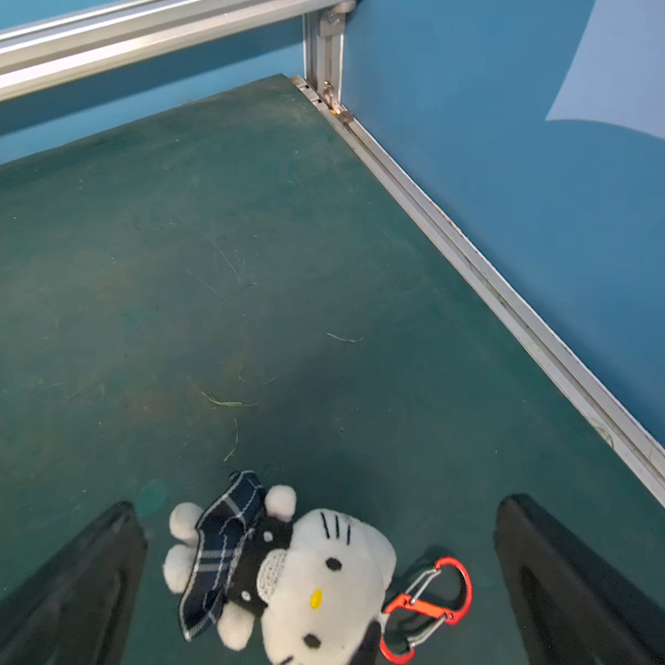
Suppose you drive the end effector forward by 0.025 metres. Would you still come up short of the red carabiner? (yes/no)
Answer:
Yes
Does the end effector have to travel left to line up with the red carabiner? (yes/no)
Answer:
No
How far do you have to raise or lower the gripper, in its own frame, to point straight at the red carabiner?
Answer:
0.11 metres down
